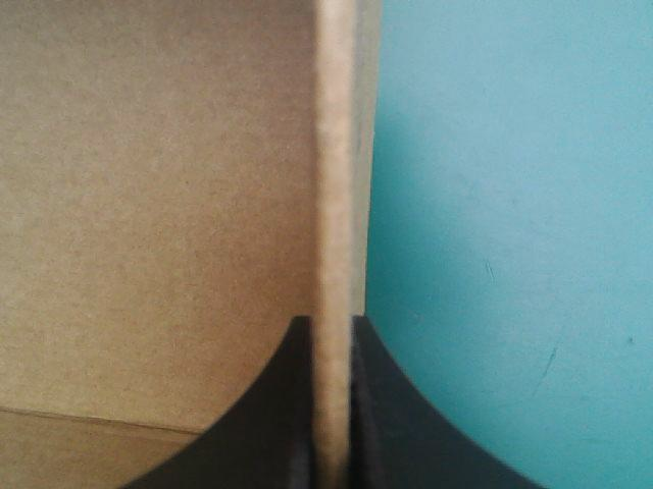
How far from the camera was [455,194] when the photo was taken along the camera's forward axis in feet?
0.883

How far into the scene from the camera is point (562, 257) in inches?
10.17

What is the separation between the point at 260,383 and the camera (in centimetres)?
8.8

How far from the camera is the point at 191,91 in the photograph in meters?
0.165

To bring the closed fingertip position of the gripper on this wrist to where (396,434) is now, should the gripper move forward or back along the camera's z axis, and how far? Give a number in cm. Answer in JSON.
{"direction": "back", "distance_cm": 5.0}

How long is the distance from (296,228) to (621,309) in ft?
0.600

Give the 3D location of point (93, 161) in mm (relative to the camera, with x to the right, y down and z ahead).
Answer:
(-80, -20, 174)

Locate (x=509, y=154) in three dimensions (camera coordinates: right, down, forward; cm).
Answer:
(9.6, -3.5, 26.4)

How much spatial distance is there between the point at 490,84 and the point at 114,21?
0.186m

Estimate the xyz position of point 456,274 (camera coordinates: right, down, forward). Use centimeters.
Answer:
(7.0, 2.9, 26.8)

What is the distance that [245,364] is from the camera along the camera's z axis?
0.589ft

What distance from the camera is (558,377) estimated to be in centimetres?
25.8

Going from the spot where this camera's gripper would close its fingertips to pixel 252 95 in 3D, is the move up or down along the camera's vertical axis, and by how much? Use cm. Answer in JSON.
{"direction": "up", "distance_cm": 7.3}

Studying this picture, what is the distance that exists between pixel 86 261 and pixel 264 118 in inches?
3.28

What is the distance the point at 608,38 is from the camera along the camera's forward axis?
0.256 metres

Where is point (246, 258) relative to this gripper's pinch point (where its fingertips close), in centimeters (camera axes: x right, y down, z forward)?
(-2.8, -1.9, 5.0)

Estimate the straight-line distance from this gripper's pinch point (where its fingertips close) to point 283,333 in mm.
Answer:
57

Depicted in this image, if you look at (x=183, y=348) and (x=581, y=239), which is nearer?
(x=183, y=348)

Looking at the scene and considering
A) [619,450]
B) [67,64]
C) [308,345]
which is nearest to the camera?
[308,345]

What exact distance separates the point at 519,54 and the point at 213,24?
17.3 cm

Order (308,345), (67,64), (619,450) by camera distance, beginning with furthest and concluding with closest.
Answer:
(619,450), (67,64), (308,345)

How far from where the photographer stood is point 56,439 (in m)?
0.181

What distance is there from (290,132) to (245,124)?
0.015 m

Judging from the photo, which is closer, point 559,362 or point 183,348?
point 183,348

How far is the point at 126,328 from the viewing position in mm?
183

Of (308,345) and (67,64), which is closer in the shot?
(308,345)

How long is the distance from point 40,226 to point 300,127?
0.101m
